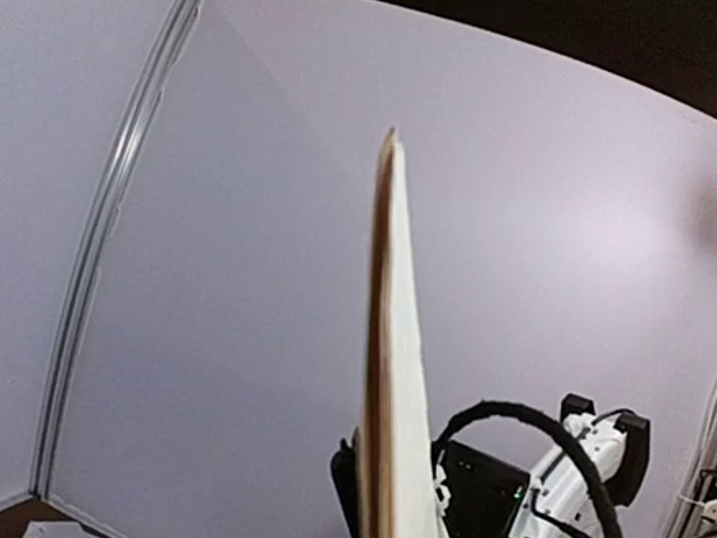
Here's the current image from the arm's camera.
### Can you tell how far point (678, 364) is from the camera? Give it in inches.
28 inches.

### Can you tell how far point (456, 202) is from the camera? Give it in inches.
31 inches.

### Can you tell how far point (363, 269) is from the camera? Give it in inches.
31 inches.

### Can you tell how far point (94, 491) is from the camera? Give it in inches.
32 inches.

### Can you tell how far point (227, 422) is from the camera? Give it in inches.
31 inches.

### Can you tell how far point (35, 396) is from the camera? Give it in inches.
31 inches.

